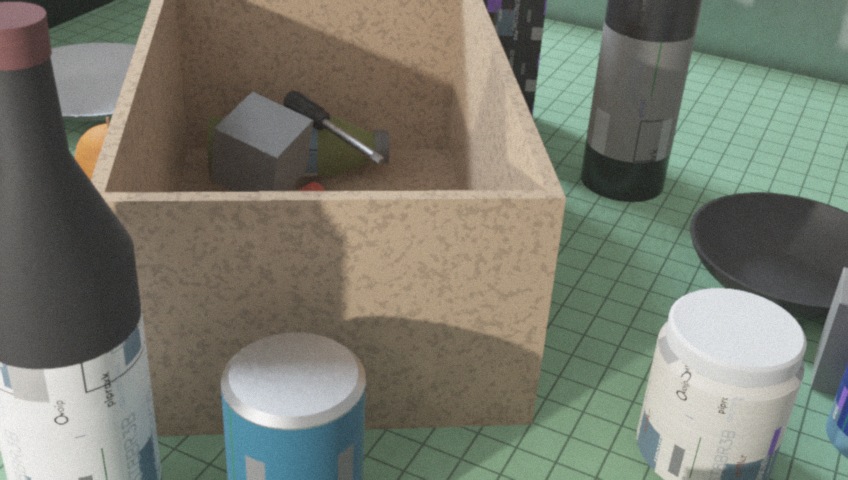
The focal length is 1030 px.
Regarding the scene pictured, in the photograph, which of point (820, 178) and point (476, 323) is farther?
point (820, 178)

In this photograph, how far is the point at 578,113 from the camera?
105.6 centimetres

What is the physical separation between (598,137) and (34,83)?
572mm

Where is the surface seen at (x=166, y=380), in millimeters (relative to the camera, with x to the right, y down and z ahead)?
(-154, 84, 613)

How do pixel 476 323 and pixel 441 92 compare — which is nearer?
pixel 476 323

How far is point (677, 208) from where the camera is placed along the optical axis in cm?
90.5

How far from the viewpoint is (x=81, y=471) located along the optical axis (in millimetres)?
496

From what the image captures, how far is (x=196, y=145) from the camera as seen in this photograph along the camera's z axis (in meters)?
0.941

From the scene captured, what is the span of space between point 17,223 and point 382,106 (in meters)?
0.535

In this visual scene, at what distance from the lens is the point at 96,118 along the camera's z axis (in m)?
0.975

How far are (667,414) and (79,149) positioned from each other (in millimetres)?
526

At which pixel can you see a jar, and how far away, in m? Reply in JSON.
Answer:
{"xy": [721, 387], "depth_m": 0.572}

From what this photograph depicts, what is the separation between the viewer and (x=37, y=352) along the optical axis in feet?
1.489

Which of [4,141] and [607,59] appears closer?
[4,141]

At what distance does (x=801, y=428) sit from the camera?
674 millimetres

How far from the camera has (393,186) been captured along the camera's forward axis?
0.905 meters

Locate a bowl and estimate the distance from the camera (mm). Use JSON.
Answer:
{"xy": [774, 248], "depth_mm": 848}

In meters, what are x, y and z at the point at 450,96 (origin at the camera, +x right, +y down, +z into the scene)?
(0.024, -0.131, 0.940)

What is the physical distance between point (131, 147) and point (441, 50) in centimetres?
35.6
